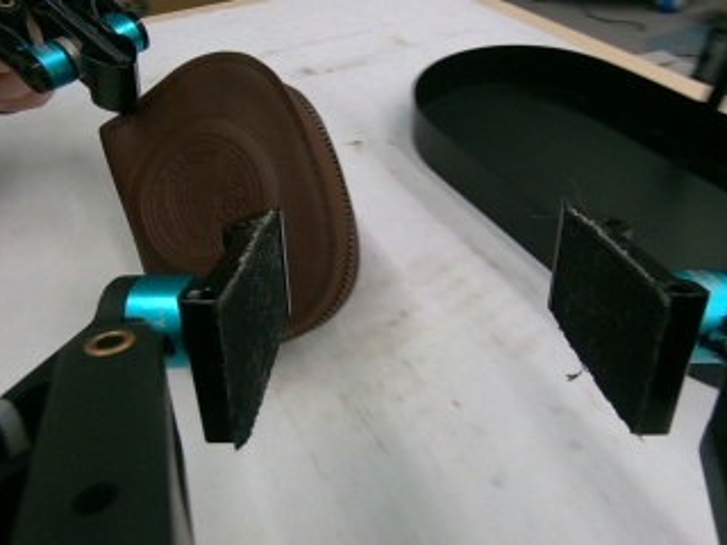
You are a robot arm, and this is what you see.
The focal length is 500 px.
Point (721,328) appears at a camera distance of 8 centimeters.
A straight line from point (389,48) to point (721,328) would be 41 centimeters long.
The distance separating point (562,271) and point (235,137) is roughly 12 centimeters.
distance from point (62,319) to point (675,382) is roughly 24 centimeters
Seen from the camera, point (235,137) lies at a depth of 18 centimeters.
Relative to the camera, point (562,271) sits at a depth of 11 centimeters.
Point (437,73) sits 34 centimeters from the camera.
The nearer to the camera, of point (675,382) and point (62,319), is point (675,382).
